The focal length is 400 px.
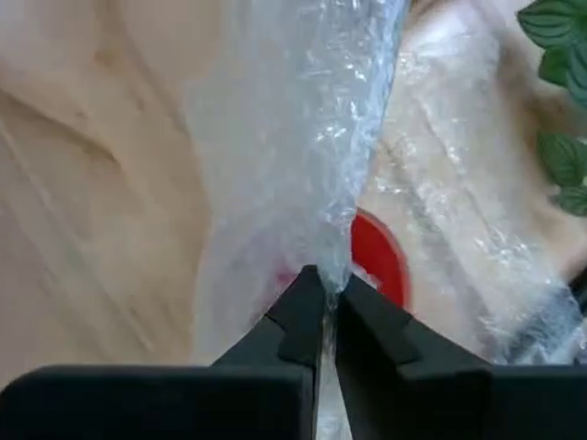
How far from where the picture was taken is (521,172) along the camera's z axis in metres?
0.377

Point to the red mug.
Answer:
[378, 259]

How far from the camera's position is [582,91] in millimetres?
285

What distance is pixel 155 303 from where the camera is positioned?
0.259 metres

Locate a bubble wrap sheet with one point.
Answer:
(287, 159)

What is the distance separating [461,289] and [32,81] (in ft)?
1.162

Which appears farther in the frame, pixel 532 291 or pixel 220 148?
pixel 532 291

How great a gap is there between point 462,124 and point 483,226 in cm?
9.6

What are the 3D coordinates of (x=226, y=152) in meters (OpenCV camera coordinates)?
(-0.045, -0.046, 0.268)

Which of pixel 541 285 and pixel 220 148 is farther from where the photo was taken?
pixel 541 285

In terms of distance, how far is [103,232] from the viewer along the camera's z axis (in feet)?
0.833

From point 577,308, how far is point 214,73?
39.0 cm

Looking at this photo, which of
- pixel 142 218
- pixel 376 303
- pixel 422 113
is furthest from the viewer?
pixel 422 113

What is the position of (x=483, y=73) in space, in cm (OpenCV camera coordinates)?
(18.3, -14.0, 37.7)

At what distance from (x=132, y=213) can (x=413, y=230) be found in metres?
0.218

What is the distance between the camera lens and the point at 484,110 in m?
0.372

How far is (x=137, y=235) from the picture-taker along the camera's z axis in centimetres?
26.0

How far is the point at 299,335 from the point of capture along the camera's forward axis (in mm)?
67

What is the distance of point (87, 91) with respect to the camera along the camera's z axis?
0.261m
